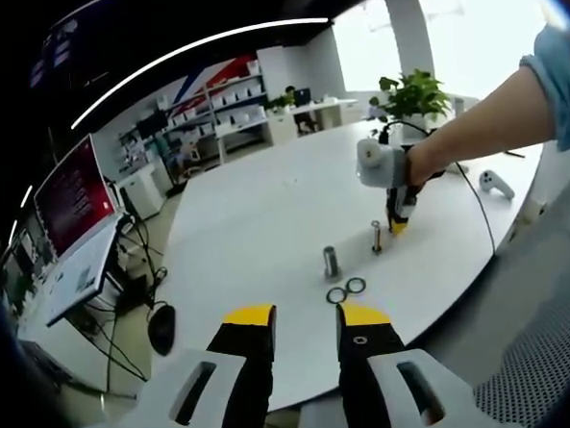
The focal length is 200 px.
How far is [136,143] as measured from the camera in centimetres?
379.4

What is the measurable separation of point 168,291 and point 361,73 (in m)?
4.00

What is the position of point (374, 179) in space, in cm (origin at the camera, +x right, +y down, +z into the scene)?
(13.3, -5.2, 28.1)

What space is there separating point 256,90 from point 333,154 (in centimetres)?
486.1

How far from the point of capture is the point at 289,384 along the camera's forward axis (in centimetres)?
20.3

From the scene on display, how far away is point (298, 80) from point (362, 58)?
2.37 metres

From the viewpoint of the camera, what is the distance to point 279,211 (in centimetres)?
56.4

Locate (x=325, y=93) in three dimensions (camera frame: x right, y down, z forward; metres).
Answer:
(0.922, -2.920, 4.261)

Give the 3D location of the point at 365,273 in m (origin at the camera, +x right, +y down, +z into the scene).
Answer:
(0.138, 0.103, 0.321)

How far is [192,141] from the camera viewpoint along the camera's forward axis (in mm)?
4316

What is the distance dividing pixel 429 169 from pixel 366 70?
364.7 centimetres

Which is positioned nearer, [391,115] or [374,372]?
[374,372]

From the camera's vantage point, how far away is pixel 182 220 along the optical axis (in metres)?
0.70

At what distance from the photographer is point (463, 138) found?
6.77 inches

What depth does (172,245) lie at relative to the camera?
56.9 centimetres

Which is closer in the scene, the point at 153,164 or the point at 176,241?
the point at 176,241

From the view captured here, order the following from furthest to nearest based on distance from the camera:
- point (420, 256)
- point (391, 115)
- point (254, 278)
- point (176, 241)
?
point (391, 115) > point (176, 241) > point (254, 278) > point (420, 256)

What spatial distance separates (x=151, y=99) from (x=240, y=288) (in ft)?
20.10

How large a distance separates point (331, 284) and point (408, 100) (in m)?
0.88

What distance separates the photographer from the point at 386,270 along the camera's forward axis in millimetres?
310

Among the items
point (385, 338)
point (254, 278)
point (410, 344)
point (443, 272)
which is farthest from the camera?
point (254, 278)

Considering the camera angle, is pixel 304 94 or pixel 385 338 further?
pixel 304 94

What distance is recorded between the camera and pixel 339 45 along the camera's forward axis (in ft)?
9.63
